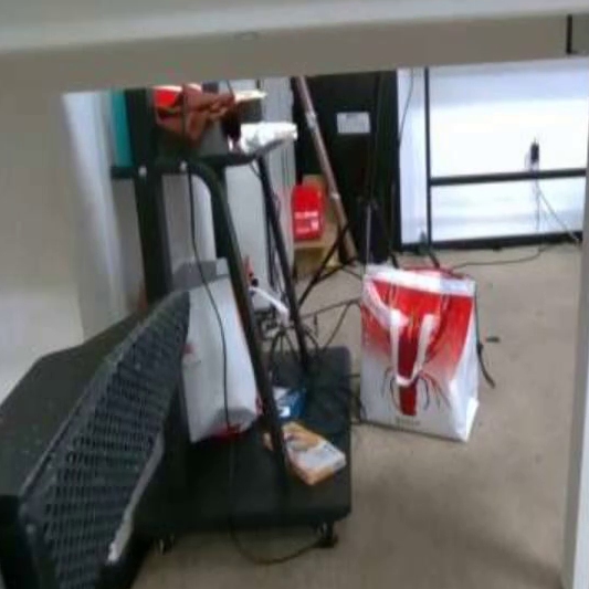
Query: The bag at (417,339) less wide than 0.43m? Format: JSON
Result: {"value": true}
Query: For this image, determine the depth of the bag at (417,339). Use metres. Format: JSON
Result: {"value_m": 1.3}
